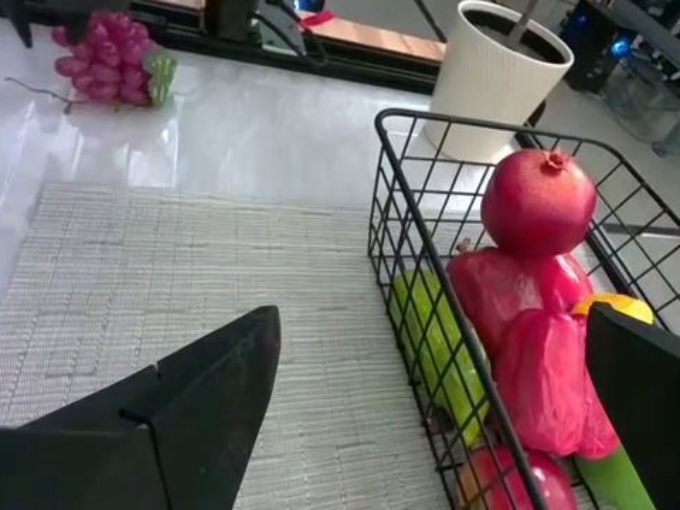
versus the pomegranate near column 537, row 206, the white plant pot near column 493, row 85 in camera depth: farther
Along the image's vertical axis, the white plant pot near column 493, row 85 is displaced from the pomegranate in this direction: up.
